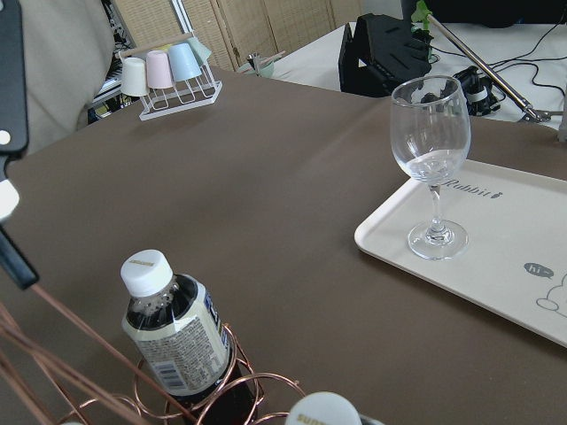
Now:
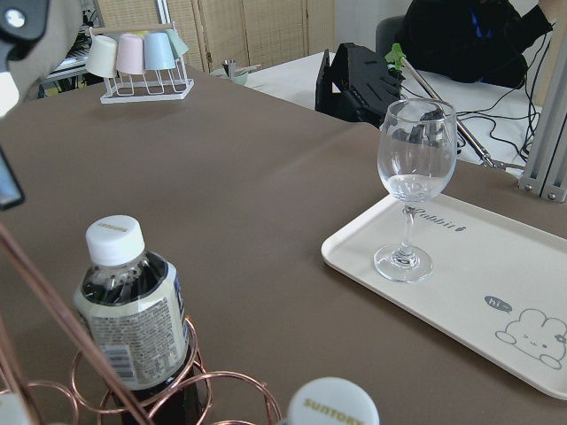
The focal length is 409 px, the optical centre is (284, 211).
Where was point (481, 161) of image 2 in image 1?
[523, 114]
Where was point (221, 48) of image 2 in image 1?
[247, 39]
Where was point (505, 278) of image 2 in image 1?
[545, 242]
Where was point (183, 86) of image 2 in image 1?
[212, 89]
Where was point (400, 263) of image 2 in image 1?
[434, 240]
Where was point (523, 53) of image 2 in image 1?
out of view
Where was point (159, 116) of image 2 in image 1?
[194, 124]
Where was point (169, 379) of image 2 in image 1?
[218, 381]
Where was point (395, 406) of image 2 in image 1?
[436, 384]
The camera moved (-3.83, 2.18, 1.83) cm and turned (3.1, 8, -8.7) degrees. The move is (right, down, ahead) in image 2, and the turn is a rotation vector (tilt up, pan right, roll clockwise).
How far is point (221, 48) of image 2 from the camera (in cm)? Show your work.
Same point in image 1: (247, 39)
Lens distortion: small
With the camera's turn undone = (247, 39) rotated by (-3.1, -8, 8.7) degrees = (215, 54)
Parallax in x = 215 - 221 = -6 px, too small to triangulate
Depth by eye ~ 204.4 cm
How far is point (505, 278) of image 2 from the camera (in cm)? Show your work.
Same point in image 1: (545, 242)
Lens distortion: small
With the camera's turn undone = (545, 242) rotated by (-3.1, -8, 8.7) degrees = (464, 294)
Parallax in x = 464 - 505 = -41 px
Pixels from centre = 464 - 284 = 180 px
Depth = (focal length * move right - pixels from centre * move ahead) / parallax = (409 * (-3.83) - 180 * 1.83) / (-41) = (-1566.47 - 329.4) / (-41) = -1895.87 / (-41) = 46.2 cm
